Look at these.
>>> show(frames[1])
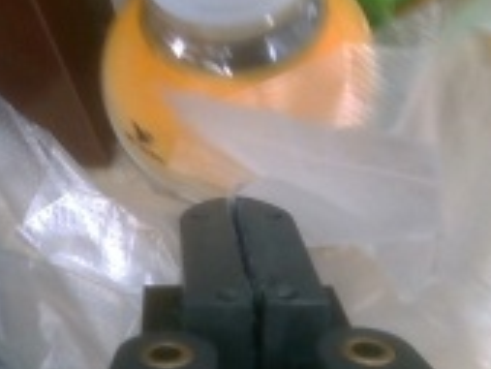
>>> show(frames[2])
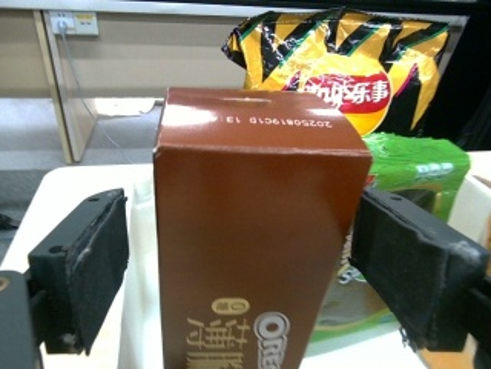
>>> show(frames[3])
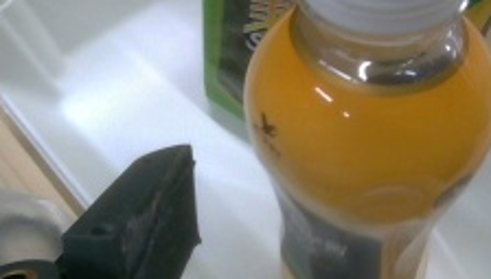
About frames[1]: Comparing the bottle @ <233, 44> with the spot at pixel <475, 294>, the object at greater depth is the spot at pixel <475, 294>.
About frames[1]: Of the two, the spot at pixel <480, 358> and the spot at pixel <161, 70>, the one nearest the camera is the spot at pixel <161, 70>.
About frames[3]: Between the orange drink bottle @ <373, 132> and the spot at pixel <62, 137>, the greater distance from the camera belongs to the spot at pixel <62, 137>.
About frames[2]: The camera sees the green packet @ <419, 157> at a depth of 21 cm.
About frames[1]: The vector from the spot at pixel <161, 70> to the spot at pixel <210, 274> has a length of 5 cm.
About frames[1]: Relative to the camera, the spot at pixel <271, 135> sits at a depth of 11 cm.
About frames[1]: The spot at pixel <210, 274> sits 9 cm from the camera.
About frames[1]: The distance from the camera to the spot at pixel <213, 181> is 12 cm.
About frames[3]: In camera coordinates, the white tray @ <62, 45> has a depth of 31 cm.
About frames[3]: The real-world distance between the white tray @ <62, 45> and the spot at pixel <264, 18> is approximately 16 cm.
